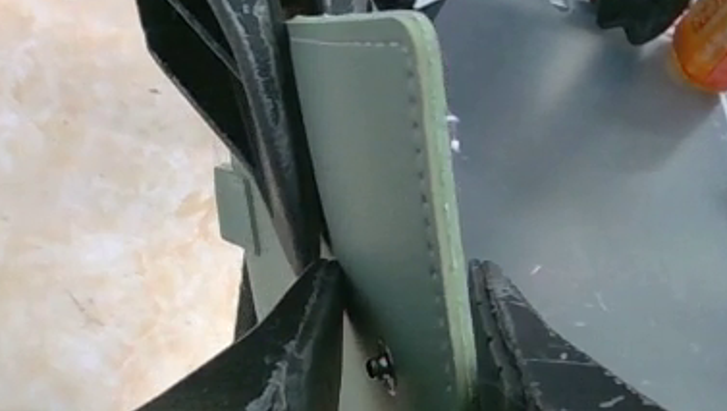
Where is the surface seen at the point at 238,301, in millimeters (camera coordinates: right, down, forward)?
(-83, 63, 563)

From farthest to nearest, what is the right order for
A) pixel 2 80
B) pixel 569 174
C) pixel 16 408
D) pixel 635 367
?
pixel 569 174 > pixel 635 367 > pixel 2 80 > pixel 16 408

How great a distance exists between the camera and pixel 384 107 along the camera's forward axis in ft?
0.382

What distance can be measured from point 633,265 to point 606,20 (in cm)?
33.6

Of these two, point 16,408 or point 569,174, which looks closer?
point 16,408

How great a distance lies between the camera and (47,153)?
1.910 ft

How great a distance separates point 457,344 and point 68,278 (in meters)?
0.468

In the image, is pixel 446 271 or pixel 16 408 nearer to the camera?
pixel 446 271

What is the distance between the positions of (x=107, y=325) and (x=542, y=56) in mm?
538

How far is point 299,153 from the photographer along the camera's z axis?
5.66 inches

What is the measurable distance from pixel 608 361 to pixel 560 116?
0.267 metres

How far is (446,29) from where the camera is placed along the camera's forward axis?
829 millimetres

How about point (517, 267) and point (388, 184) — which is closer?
point (388, 184)

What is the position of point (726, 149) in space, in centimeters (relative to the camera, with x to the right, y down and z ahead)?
(39.9, -6.2, 89.5)

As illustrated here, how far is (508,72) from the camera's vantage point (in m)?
0.828

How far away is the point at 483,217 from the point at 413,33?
23.67 inches

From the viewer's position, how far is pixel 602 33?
0.939 metres

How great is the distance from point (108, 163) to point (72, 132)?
0.036 m

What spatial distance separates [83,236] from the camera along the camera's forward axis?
0.556 meters

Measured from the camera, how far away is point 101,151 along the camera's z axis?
1.963 feet

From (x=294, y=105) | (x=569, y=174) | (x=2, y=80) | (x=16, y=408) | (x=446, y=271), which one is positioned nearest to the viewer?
(x=446, y=271)

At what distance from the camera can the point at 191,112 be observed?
25.54 inches

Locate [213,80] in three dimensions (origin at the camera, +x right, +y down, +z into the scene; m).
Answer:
(-0.031, -0.027, 0.177)
